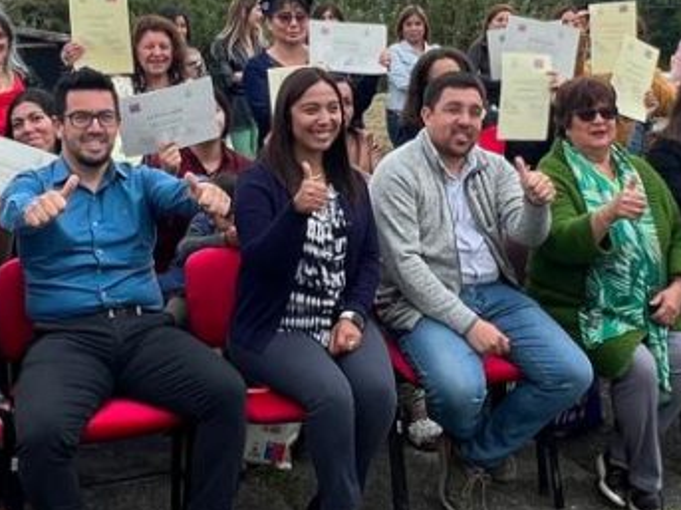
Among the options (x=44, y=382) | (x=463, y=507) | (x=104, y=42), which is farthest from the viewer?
(x=104, y=42)

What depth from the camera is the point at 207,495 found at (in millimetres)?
3727

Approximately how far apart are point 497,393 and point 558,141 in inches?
40.9

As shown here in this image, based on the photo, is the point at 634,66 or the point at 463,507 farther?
the point at 634,66

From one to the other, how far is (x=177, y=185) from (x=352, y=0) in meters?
20.5

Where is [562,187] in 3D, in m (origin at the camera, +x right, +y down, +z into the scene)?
(0.87, -0.26, 4.45)

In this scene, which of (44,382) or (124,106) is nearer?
(44,382)

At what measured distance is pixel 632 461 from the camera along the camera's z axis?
4.35 meters

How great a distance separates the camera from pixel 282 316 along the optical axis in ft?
13.2

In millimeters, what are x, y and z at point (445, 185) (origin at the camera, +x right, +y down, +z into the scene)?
(410, -271, 4464)

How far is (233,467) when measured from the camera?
3.75 meters

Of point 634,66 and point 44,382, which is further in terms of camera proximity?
point 634,66

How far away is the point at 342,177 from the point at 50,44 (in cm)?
779

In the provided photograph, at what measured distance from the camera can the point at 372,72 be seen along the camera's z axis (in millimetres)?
6040

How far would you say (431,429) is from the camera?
489 cm

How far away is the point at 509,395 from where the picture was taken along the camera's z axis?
14.1 ft

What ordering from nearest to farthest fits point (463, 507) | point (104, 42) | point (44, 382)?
point (44, 382), point (463, 507), point (104, 42)

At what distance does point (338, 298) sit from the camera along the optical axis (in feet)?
13.6

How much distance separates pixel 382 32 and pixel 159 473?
2532 millimetres

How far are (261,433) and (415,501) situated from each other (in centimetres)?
68

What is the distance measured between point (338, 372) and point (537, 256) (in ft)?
3.65

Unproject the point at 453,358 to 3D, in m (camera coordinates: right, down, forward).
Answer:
(0.41, 0.37, 4.17)

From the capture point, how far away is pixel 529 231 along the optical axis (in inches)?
176
